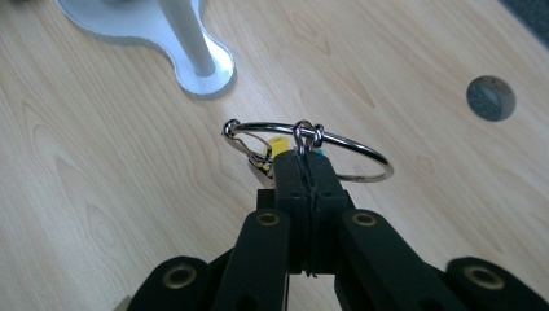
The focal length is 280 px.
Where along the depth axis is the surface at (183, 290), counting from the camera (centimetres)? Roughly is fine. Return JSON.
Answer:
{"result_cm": 5}
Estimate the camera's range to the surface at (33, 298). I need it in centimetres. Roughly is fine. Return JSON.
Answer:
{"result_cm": 24}
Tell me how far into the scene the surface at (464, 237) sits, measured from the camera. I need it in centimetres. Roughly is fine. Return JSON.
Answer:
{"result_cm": 26}
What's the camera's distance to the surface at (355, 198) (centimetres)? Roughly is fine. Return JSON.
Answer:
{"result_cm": 26}
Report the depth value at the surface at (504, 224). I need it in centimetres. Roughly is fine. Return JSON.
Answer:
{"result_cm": 26}
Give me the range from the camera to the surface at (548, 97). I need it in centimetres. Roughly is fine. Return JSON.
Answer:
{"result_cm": 28}
